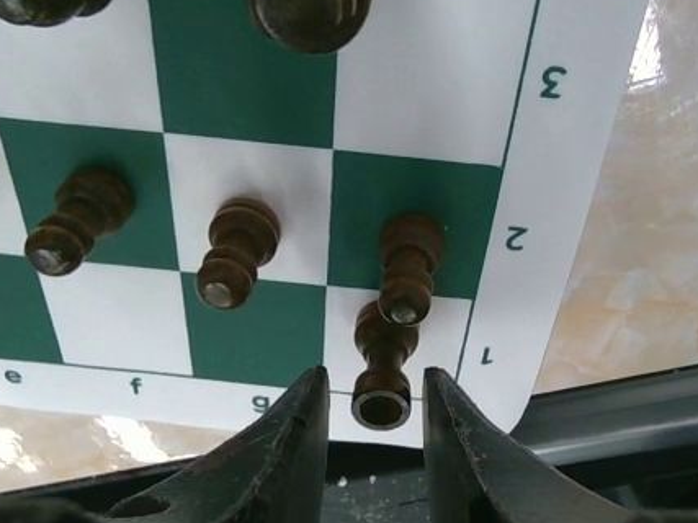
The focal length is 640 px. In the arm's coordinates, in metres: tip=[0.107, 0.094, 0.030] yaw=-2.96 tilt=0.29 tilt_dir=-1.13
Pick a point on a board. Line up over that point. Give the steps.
Board: at (466, 108)
Where the gripper would land: (376, 379)
Offset right in the image ≈ 0.017 m
Offset up in the image ≈ 0.058 m
Image right, in the arm's axes = (cos(yaw), sin(yaw)) = (cos(-2.96), sin(-2.96)) = (-0.984, -0.181)
Image up, in the arm's axes = (-sin(yaw), cos(yaw)) = (0.181, -0.984)
Move = offset right · image right + offset up · image up = 0.017 · (-0.984, -0.181) + 0.058 · (0.181, -0.984) = (-0.006, -0.060) m
Goal = tip + move = (0.107, 0.094) + (-0.006, -0.060) = (0.101, 0.034) m
Distance to move = √((-0.006)² + (-0.060)²) = 0.060 m
Lined up before the move (within 0.02 m)? 0.060 ≥ 0.02, so no
